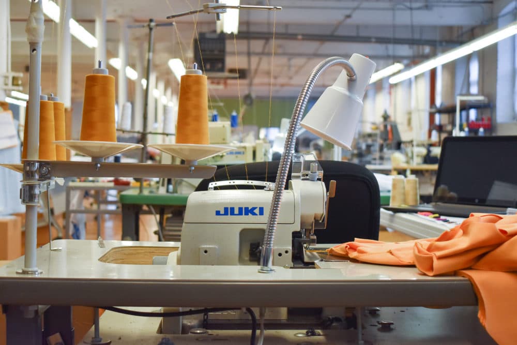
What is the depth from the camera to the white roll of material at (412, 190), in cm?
286.9
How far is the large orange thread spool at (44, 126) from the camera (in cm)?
146.0
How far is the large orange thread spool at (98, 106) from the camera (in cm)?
130.6
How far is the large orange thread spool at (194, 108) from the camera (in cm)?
132.7
